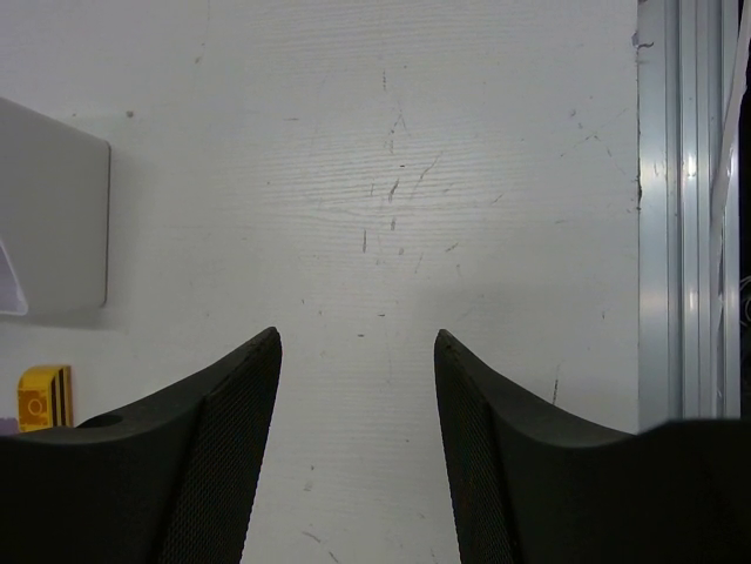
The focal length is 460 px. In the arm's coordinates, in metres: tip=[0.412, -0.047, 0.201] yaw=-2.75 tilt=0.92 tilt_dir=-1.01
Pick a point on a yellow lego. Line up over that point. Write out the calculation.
Yellow lego: pixel (46, 394)
Spot straight below the gripper: (421, 317)
Offset right in the image ≈ -0.309 m
Offset up in the image ≈ -0.070 m
Image right, in the arm's axes = (cos(yaw), sin(yaw)) = (cos(-2.75), sin(-2.75)) = (-0.924, -0.382)
Image up, in the arm's axes = (-sin(yaw), cos(yaw)) = (0.382, -0.924)
Move = offset right × image right + offset up × image up = -0.309 × (-0.924, -0.382) + (-0.070) × (0.382, -0.924) = (0.259, 0.183) m
Goal = tip + move = (0.412, -0.047) + (0.259, 0.183) = (0.671, 0.136) m
Length of the move = √(0.259² + 0.183²) = 0.317 m
Lined up before the move (within 0.02 m)? 0.317 ≥ 0.02, so no
